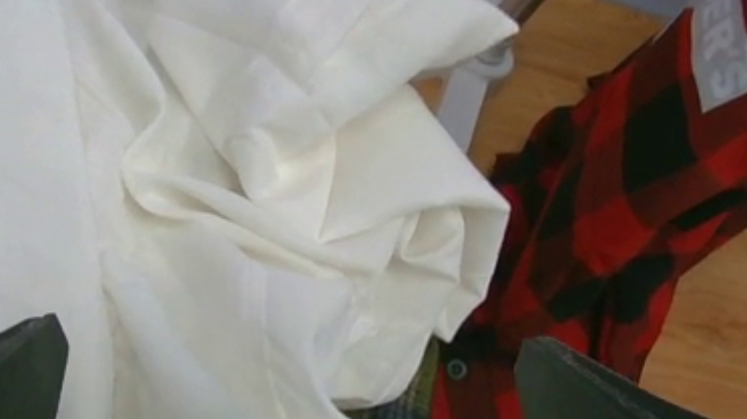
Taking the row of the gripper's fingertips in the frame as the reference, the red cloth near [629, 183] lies above it.
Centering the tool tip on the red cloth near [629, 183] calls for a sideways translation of 150 mm to the right.
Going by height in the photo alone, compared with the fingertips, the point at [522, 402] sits lower.
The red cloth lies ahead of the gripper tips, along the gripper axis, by 173 mm.
